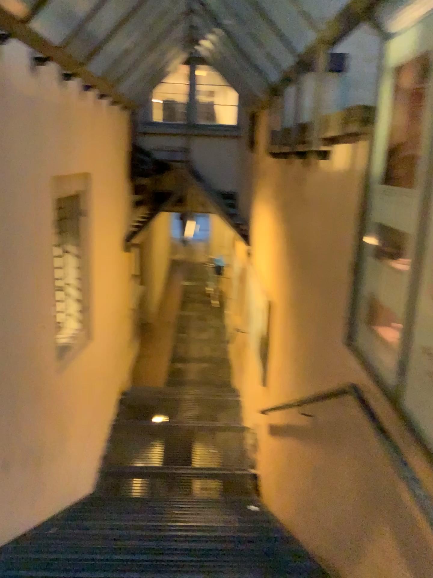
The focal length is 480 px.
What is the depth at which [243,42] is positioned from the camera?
3.60 metres

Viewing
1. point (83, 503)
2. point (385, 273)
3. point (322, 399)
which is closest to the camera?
point (385, 273)

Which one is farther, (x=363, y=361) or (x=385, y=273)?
(x=363, y=361)

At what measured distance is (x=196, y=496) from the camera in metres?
4.32

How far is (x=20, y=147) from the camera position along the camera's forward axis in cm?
306

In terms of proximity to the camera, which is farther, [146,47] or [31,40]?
[146,47]

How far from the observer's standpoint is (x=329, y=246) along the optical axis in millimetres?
2363

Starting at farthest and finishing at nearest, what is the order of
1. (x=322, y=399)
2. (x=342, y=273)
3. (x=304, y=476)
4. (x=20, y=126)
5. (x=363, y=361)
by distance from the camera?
(x=20, y=126), (x=304, y=476), (x=322, y=399), (x=342, y=273), (x=363, y=361)

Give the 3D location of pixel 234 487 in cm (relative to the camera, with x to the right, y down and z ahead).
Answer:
(19, 201, 472)

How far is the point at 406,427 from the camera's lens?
152 cm

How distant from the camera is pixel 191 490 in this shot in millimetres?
4543

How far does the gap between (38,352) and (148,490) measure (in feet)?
5.84

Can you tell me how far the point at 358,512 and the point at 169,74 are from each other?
12.2 ft

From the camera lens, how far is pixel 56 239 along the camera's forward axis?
464cm

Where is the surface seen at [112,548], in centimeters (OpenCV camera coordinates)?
(-56, 144, 260)

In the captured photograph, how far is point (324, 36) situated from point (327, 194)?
0.76 m

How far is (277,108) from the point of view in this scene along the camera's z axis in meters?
4.63

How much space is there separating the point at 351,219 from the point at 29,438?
8.91 feet

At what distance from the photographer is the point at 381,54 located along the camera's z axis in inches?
71.3

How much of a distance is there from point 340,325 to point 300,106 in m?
2.86

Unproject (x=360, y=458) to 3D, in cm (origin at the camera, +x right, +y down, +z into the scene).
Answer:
(58, 70, 191)

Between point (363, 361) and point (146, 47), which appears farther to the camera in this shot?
point (146, 47)

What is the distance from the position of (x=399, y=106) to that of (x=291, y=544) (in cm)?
232
